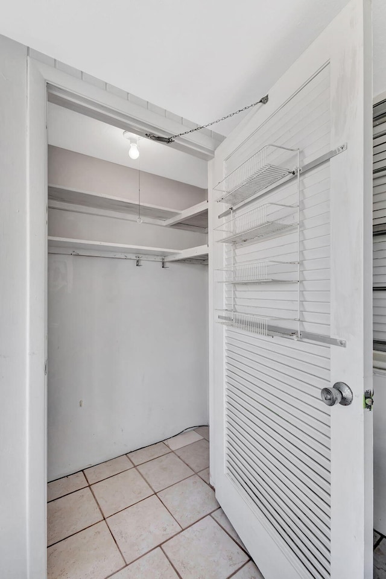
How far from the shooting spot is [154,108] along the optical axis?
4.69 feet

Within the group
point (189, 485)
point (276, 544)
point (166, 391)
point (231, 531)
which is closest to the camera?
point (276, 544)

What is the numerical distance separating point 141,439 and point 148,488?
1.54ft

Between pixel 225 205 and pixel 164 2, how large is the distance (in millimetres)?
892

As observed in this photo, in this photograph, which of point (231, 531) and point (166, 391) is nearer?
point (231, 531)

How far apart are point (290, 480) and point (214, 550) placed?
2.42ft

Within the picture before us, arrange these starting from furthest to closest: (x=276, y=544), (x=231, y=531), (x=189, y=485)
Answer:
(x=189, y=485), (x=231, y=531), (x=276, y=544)

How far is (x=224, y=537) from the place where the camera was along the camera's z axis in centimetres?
140

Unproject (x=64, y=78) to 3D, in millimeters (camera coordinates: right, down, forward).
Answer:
(-596, -975, 1177)

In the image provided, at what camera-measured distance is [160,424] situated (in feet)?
7.51

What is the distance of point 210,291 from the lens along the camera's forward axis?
1745 mm

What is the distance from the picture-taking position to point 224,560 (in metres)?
1.28

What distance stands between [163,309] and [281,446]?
4.94ft

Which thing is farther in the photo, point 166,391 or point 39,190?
point 166,391

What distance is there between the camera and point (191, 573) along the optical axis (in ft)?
3.99

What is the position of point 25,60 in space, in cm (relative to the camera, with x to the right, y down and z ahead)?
(-72, -98, 109)

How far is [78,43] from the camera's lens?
1.05 m

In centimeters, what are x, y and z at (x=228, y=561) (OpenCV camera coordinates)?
(18, 136, 127)

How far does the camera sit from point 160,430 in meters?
2.29

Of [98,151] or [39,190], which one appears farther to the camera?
[98,151]

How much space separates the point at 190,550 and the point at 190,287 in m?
1.81

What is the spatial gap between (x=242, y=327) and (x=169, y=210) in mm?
1226

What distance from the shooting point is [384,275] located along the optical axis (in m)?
1.25
